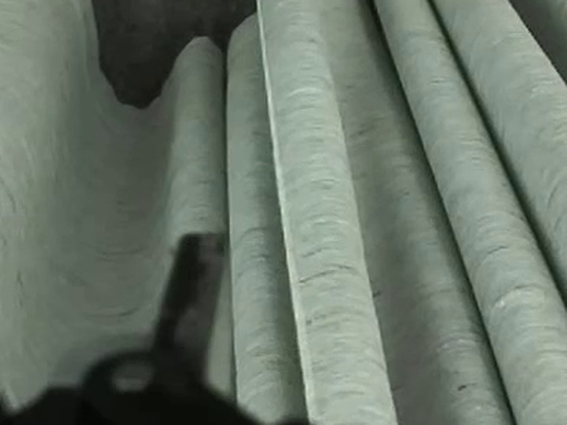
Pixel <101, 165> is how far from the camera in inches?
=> 50.1 inches
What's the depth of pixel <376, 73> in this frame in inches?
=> 43.1 inches
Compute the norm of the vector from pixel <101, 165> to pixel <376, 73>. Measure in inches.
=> 14.7 inches
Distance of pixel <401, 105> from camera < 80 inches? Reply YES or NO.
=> YES
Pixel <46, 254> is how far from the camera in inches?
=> 38.5 inches
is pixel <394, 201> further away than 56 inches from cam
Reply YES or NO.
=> NO
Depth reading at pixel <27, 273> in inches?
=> 35.5 inches
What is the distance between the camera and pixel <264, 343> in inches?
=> 29.9 inches
